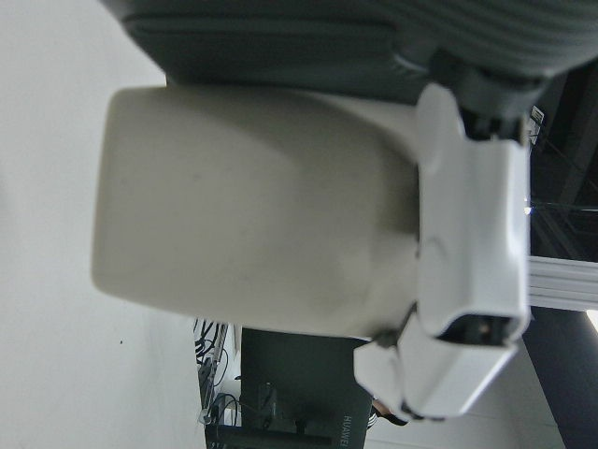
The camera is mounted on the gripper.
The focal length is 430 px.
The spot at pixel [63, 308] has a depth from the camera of 15.0 inches.
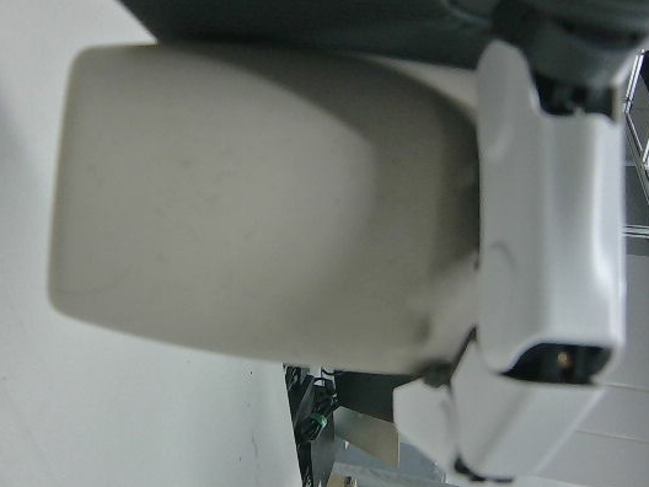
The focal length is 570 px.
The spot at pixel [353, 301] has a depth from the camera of 3.9 inches.
